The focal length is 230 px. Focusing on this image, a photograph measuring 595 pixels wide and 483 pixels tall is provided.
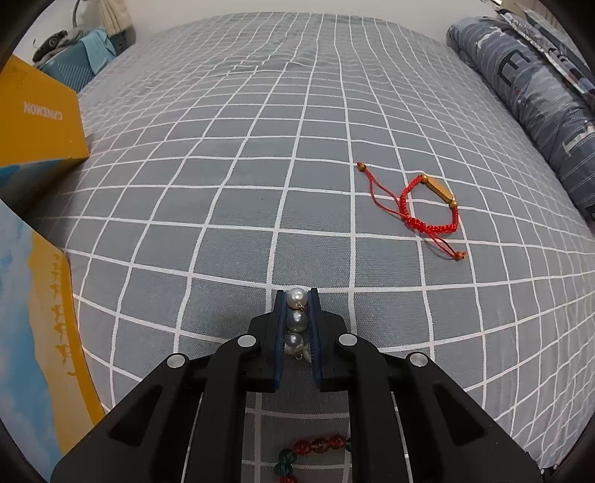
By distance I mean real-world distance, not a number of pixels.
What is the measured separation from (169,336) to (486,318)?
215 millimetres

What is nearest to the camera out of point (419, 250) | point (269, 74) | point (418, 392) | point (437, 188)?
point (418, 392)

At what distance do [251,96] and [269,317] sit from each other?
285 millimetres

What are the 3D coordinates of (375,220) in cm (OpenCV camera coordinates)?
(5.6, -1.7, 15.5)

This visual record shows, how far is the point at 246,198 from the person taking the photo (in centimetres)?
16.2

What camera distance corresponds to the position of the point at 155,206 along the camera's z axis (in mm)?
158

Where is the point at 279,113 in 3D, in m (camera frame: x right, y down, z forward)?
(-0.019, -0.148, 0.229)

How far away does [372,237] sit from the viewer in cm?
14.8

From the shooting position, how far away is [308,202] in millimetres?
161

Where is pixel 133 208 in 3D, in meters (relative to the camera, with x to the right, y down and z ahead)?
(-0.137, -0.030, 0.156)

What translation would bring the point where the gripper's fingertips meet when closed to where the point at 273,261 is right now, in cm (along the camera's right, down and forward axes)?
(-1.3, -2.4, 0.7)

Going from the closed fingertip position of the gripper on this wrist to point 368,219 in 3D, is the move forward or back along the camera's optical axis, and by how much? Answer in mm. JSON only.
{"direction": "forward", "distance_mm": 25}

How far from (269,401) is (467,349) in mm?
129

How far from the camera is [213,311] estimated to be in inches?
4.74

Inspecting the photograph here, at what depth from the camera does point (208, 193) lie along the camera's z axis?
0.540ft

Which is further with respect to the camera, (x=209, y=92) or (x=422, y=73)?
(x=422, y=73)

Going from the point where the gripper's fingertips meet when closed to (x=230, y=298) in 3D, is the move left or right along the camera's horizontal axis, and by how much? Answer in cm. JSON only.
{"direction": "left", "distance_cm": 3.8}

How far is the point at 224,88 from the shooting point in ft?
0.899

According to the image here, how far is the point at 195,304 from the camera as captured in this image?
0.400 ft

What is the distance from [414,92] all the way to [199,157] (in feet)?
1.275

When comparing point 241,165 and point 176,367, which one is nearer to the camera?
point 176,367

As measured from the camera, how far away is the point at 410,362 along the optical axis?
6.2 centimetres

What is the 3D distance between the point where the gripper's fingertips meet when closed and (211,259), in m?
0.059

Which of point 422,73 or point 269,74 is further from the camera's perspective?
point 422,73

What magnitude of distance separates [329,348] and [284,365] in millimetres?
45

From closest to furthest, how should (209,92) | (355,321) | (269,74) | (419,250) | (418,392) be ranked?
(418,392) → (355,321) → (419,250) → (209,92) → (269,74)

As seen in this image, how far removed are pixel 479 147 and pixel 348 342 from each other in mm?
351
